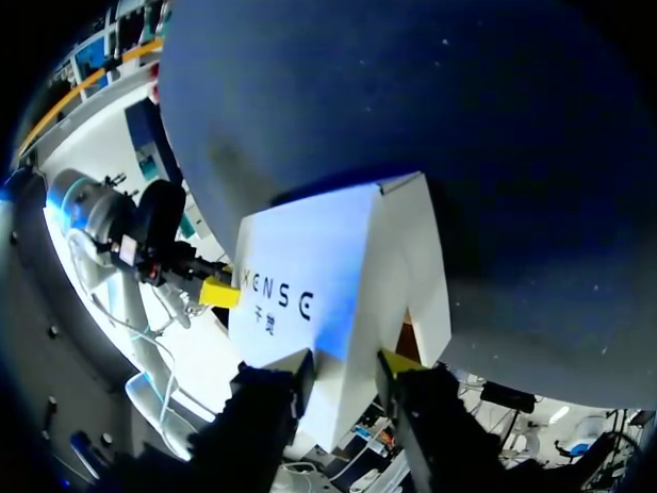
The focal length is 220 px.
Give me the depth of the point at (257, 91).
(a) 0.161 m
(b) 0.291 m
a
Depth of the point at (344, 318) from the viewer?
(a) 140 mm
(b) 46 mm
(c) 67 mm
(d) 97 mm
d
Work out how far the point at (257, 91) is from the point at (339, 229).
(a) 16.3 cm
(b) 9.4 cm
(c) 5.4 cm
a
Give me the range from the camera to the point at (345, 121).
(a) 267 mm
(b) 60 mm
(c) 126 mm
c
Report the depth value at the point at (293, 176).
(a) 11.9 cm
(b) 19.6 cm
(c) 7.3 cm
b
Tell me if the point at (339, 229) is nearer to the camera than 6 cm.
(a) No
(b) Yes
a
